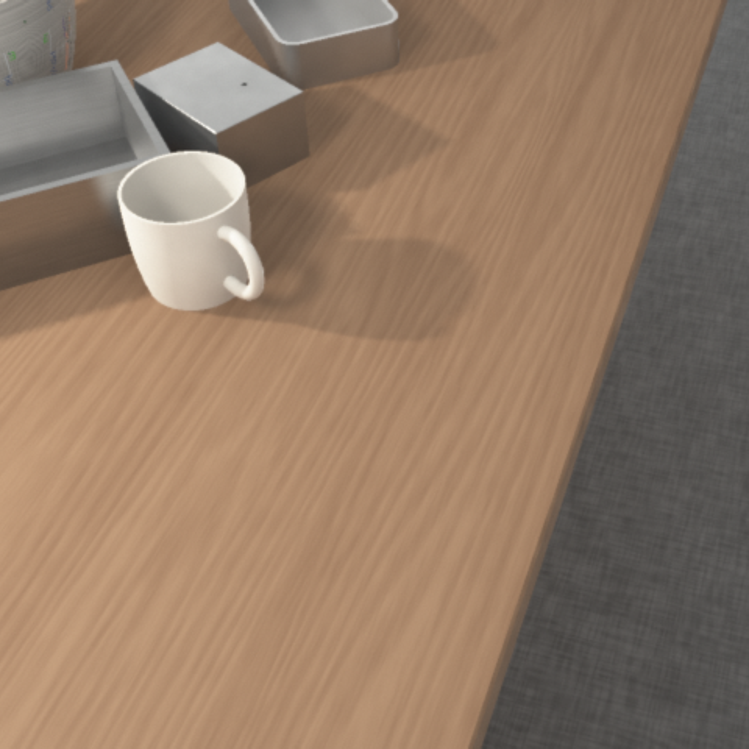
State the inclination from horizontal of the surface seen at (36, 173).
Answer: Around 0°.
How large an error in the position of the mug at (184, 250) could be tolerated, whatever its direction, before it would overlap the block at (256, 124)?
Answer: Around 0.055 m.
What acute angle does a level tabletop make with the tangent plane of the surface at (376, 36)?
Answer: Around 89°.
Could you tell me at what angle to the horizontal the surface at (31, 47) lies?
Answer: Around 83°.
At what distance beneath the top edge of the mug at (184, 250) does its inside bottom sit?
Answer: Around 0.076 m.
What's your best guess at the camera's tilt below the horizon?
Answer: Around 43°.
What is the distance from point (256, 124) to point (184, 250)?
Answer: Around 0.168 m.
